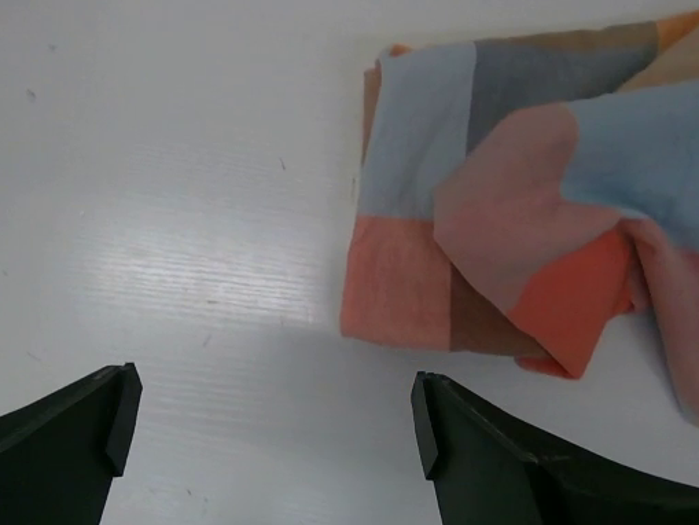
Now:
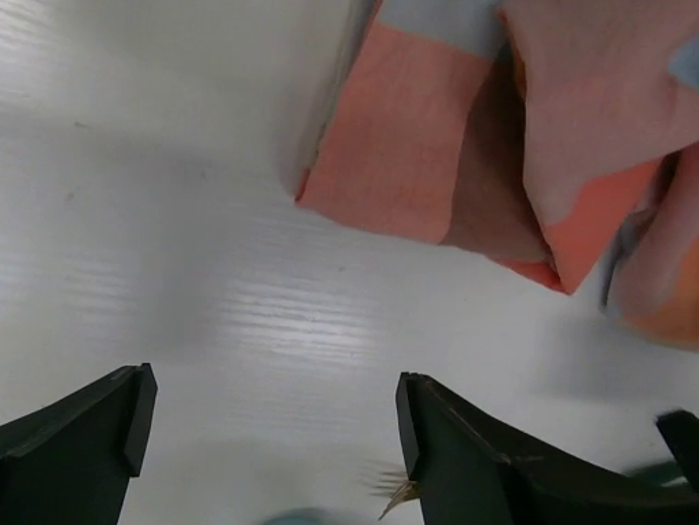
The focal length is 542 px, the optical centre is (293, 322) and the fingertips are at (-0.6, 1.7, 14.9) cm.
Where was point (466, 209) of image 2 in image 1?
[462, 320]
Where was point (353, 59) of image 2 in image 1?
[354, 239]
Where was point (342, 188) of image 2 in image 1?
[366, 317]
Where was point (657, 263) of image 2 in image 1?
[684, 353]
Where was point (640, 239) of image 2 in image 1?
[664, 337]
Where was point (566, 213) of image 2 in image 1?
[518, 304]
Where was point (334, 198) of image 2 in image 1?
[362, 325]
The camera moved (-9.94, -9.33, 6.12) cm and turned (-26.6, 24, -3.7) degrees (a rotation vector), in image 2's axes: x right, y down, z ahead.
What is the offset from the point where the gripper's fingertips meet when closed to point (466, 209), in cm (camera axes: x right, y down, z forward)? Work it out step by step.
In image 1: (462, 320)
Lens distortion: small
With the camera's turn undone = (462, 320) rotated by (26.6, -24, 3.7) degrees = (240, 55)
Disparity in x = 240 − 466 = -226 px
Pixels from centre = 240 − 293 = -53 px
Depth = (focal length × move right − pixels from centre × move ahead) ÷ disparity = (542 × (-9.94) − (-53) × 6.12) ÷ (-226) = (-5387.48 − (-324.36)) ÷ (-226) = -5063.12 ÷ (-226) = 22.4 cm
Right of the camera = (x − centre x) × depth ÷ focal length = (466 − 293) × 22.4 ÷ 542 = 7.1 cm
Down from the camera = (y − centre y) × depth ÷ focal length = (209 − 322) × 22.4 ÷ 542 = -4.7 cm
Offset = (right, down, depth) − fingertips = (7.1, -4.7, 22.4) − (-0.6, 1.7, 14.9) = (7.7, -6.4, 7.5) cm
Between the fingers? no
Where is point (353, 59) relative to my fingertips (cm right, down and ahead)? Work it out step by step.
In image 1: (354, 239)
Lens distortion: small
With the camera's turn undone = (354, 239) rotated by (26.6, -24, 3.7) degrees = (121, -80)
Disparity in x = 121 − 353 = -232 px
Pixels from centre = 121 − 293 = -172 px
Depth = (focal length × move right − pixels from centre × move ahead) ÷ disparity = (542 × (-9.94) − (-172) × 6.12) ÷ (-232) = (-5387.48 − (-1052.64)) ÷ (-232) = -4334.84 ÷ (-232) = 18.7 cm
Right of the camera = (x − centre x) × depth ÷ focal length = (353 − 293) × 18.7 ÷ 542 = 2.1 cm
Down from the camera = (y − centre y) × depth ÷ focal length = (59 − 322) × 18.7 ÷ 542 = -9.1 cm
Offset = (right, down, depth) − fingertips = (2.1, -9.1, 18.7) − (-0.6, 1.7, 14.9) = (2.7, -10.8, 3.8) cm
Between the fingers? no
